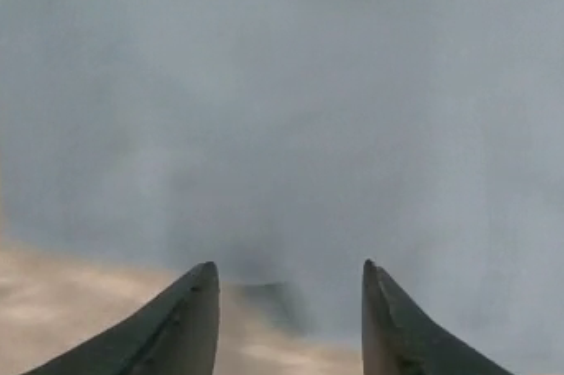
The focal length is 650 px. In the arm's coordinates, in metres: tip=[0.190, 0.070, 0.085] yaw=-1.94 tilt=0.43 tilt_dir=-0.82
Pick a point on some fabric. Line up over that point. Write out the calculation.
Fabric: pixel (438, 45)
Going straight down, the gripper lands at: (249, 142)
Offset right in the image ≈ 0.065 m
Offset up in the image ≈ 0.029 m
Image right, in the arm's axes = (cos(yaw), sin(yaw)) = (cos(-1.94), sin(-1.94)) = (-0.361, -0.933)
Image up, in the arm's axes = (-sin(yaw), cos(yaw)) = (0.933, -0.361)
Move = offset right × image right + offset up × image up = 0.065 × (-0.361, -0.933) + 0.029 × (0.933, -0.361) = (0.004, -0.071) m
Goal = tip + move = (0.190, 0.070) + (0.004, -0.071) = (0.194, -0.001) m
Distance to move = √(0.004² + (-0.071)²) = 0.071 m
Lined up to begin with (within 0.02 m)? 0.071 ≥ 0.02, so no
